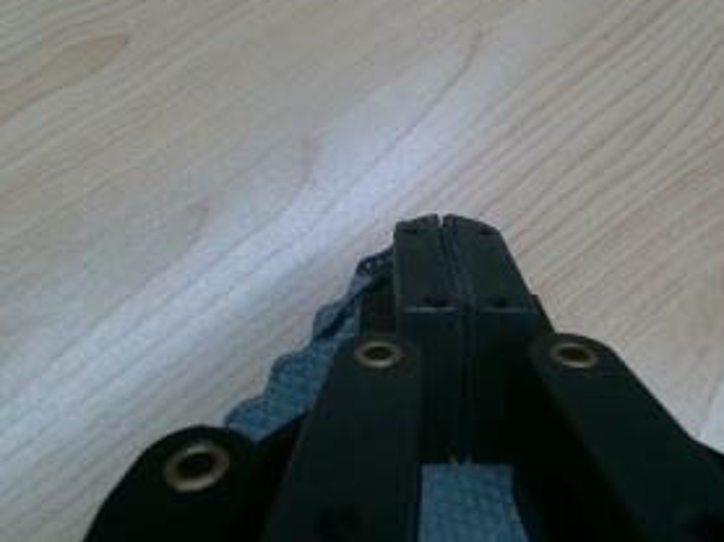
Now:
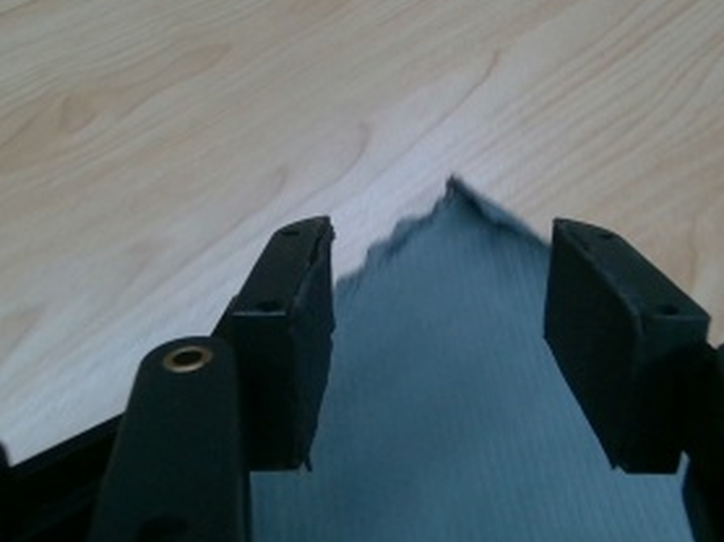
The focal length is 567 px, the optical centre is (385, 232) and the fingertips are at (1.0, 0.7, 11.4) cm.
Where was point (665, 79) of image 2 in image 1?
[685, 66]
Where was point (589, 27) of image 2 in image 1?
[591, 0]
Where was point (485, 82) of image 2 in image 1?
[464, 76]
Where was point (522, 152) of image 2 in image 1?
[513, 169]
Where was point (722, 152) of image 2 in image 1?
out of view
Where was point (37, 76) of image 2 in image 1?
out of view
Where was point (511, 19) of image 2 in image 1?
out of view
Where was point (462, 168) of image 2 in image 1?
[438, 193]
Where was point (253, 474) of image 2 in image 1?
out of view
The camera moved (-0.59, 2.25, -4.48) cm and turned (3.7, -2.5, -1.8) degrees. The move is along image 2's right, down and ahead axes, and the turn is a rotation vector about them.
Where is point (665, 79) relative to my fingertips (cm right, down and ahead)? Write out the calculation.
Match in image 1: (685, 66)
Lens distortion: small
With the camera's turn undone = (685, 66) rotated by (-3.7, 2.5, 1.8) degrees = (717, 111)
Parallax in x = 717 - 665 = 52 px
Pixels from centre = 717 - 385 = 332 px
Depth = (focal length * move right - pixels from centre * move ahead) / parallax = (567 * (-0.59) - 332 * (-4.48)) / 52 = (-334.53 - (-1487.36)) / 52 = 1152.83 / 52 = 22.2 cm
Right of the camera = (x - centre x) * depth / focal length = (665 - 385) * 22.2 / 567 = 11.0 cm
Down from the camera = (y - centre y) * depth / focal length = (79 - 232) * 22.2 / 567 = -6.0 cm
Offset = (right, down, depth) - fingertips = (11.0, -6.0, 22.2) - (1.0, 0.7, 11.4) = (10.0, -6.7, 10.8) cm
Between the fingers? no
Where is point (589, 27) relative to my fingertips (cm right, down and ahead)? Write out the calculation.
Match in image 1: (591, 0)
Lens distortion: small
With the camera's turn undone = (591, 0) rotated by (-3.7, 2.5, 1.8) degrees = (621, 45)
Parallax in x = 621 - 589 = 32 px
Pixels from centre = 621 - 385 = 236 px
Depth = (focal length * move right - pixels from centre * move ahead) / parallax = (567 * (-0.59) - 236 * (-4.48)) / 32 = (-334.53 - (-1057.28)) / 32 = 722.75 / 32 = 22.6 cm
Right of the camera = (x - centre x) * depth / focal length = (589 - 385) * 22.6 / 567 = 8.1 cm
Down from the camera = (y - centre y) * depth / focal length = (27 - 232) * 22.6 / 567 = -8.2 cm
Offset = (right, down, depth) - fingertips = (8.1, -8.2, 22.6) - (1.0, 0.7, 11.4) = (7.1, -8.9, 11.2) cm
Between the fingers? no
